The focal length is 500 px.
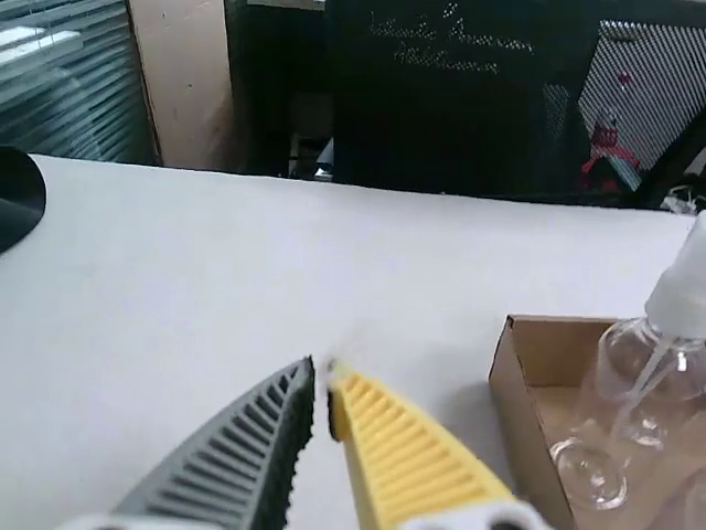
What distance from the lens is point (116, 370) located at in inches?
10.82

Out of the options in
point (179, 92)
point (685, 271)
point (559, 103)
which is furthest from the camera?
point (179, 92)

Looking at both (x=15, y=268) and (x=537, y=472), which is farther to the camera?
(x=15, y=268)

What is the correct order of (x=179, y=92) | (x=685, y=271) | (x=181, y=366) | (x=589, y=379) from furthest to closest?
(x=179, y=92)
(x=181, y=366)
(x=589, y=379)
(x=685, y=271)

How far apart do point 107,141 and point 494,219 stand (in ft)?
2.661

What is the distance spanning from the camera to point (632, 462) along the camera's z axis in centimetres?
22.5

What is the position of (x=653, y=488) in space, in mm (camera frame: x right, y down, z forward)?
(137, 101, 227)

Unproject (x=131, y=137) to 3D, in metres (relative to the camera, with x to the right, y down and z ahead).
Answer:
(-0.447, -0.261, 1.005)

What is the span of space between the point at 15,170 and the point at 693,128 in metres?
0.673

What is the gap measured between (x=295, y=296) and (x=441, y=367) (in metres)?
0.105

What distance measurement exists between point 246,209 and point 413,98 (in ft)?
0.927

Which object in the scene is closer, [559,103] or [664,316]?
[664,316]

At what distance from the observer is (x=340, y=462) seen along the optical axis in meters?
0.235

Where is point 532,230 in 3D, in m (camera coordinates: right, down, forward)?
(0.142, -0.029, 0.396)

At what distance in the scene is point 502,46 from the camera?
0.515 meters

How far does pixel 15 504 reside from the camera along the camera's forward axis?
0.217 meters

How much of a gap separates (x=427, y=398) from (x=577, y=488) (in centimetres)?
8.0

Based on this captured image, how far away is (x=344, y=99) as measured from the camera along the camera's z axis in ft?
2.006

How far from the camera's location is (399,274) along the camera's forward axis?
34.7 cm

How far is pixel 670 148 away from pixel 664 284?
511mm

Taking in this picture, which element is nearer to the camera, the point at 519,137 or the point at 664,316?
the point at 664,316

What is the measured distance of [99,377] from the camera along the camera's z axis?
0.888 ft

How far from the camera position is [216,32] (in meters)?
1.189
